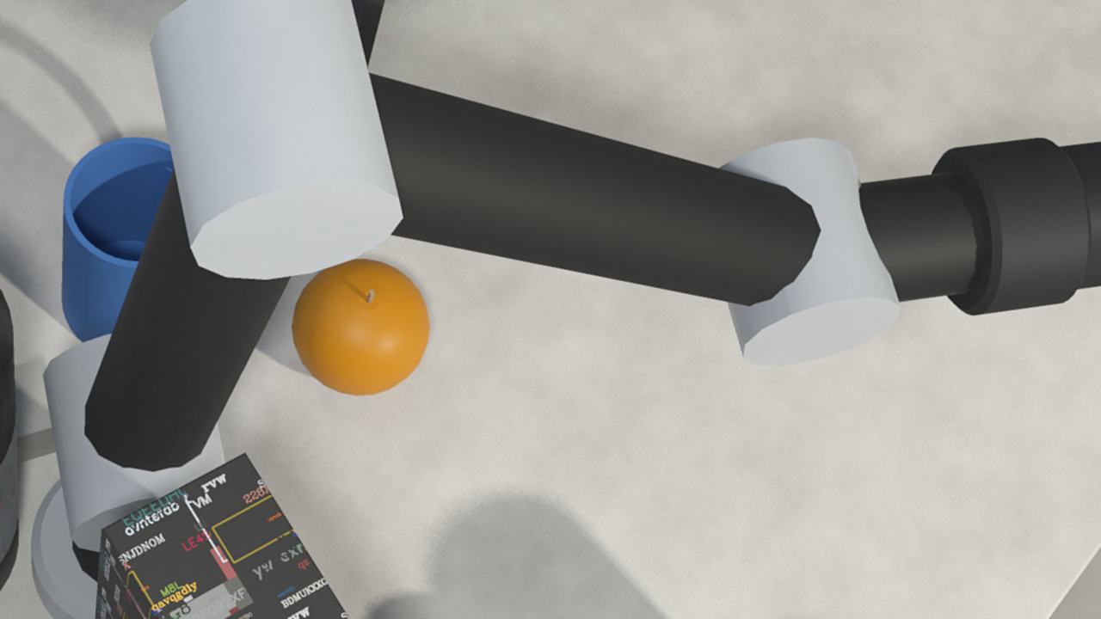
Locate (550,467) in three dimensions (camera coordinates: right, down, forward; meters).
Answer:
(0.000, 0.077, 1.122)

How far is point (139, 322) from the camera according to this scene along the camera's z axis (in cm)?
79.3

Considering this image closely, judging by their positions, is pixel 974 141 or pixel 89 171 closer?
pixel 89 171

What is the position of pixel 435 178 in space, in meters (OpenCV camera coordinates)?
(-0.036, -0.041, 0.723)

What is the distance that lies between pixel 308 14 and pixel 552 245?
0.136 m

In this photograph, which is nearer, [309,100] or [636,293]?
[309,100]

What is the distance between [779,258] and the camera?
34.22 inches

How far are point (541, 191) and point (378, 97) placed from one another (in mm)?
78

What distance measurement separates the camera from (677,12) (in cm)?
124.6

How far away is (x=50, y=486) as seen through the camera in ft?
3.504

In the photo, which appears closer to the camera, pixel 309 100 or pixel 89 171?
pixel 309 100

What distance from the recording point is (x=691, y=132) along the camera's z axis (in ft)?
3.991

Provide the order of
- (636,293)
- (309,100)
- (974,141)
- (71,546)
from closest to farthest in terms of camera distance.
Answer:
(309,100)
(71,546)
(636,293)
(974,141)

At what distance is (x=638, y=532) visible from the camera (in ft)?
3.666

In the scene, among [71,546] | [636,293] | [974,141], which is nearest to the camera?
[71,546]

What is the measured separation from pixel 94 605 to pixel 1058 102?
1.970 ft

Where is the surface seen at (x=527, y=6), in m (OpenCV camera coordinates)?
(-0.012, -0.162, 1.228)

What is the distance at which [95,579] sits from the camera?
1.016 meters

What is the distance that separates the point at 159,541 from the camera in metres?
0.767

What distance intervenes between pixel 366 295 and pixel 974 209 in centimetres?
30.2

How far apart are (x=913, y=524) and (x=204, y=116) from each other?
1.889ft

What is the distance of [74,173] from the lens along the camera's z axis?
1020 millimetres

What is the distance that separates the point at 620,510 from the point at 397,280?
6.23 inches
